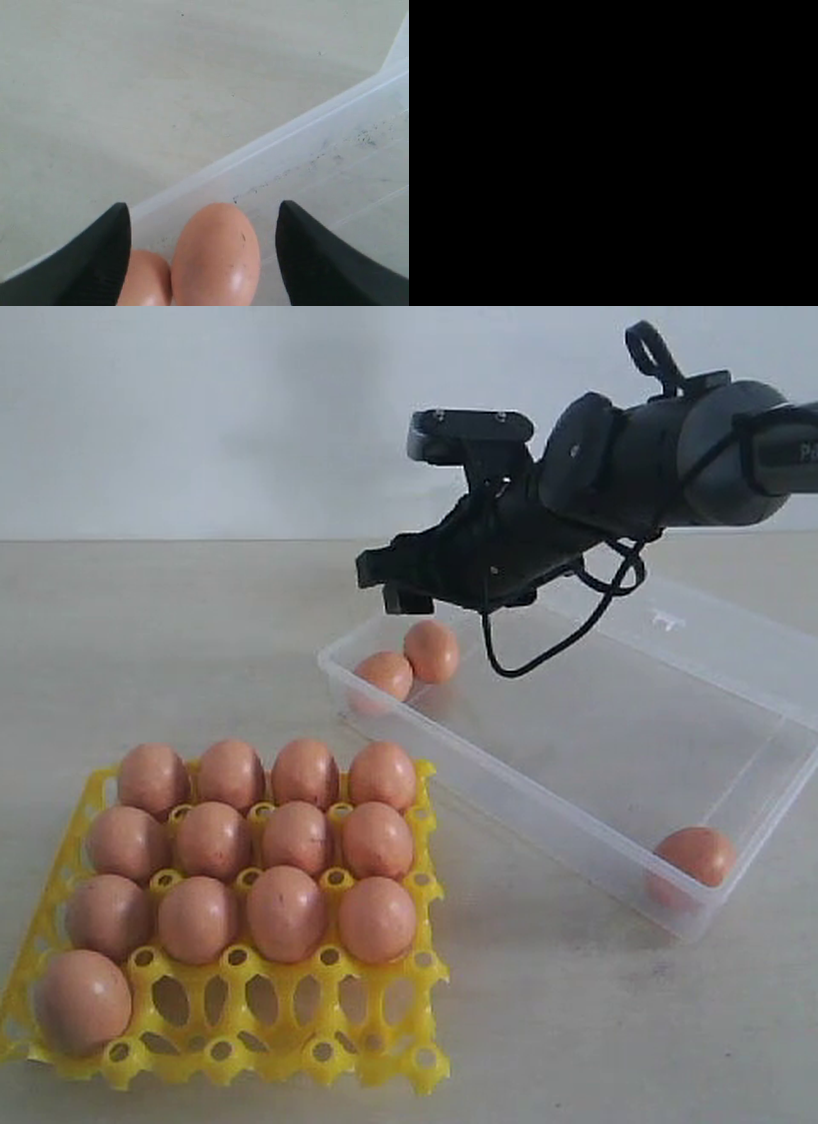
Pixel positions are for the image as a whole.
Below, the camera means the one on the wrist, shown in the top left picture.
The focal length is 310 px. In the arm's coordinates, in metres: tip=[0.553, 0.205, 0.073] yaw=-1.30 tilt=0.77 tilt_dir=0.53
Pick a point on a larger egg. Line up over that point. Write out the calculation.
Larger egg: at (217, 255)
Going straight down, the gripper lands at: (215, 230)
Offset right in the picture ≈ 0.001 m
Offset up in the picture ≈ -0.011 m
Picture right, in the arm's axes = (cos(yaw), sin(yaw)) = (cos(-1.30), sin(-1.30)) = (0.267, -0.964)
Picture up, in the arm's axes = (-sin(yaw), cos(yaw)) = (0.964, 0.267)
Move = offset right × picture right + offset up × picture up = 0.001 × (0.267, -0.964) + (-0.011) × (0.964, 0.267) = (-0.010, -0.004) m
Goal = tip + move = (0.553, 0.205) + (-0.010, -0.004) = (0.543, 0.201) m
Length of the move = √((-0.010)² + (-0.004)²) = 0.011 m
Lined up to begin with (within 0.02 m)? 0.011 < 0.02, so yes
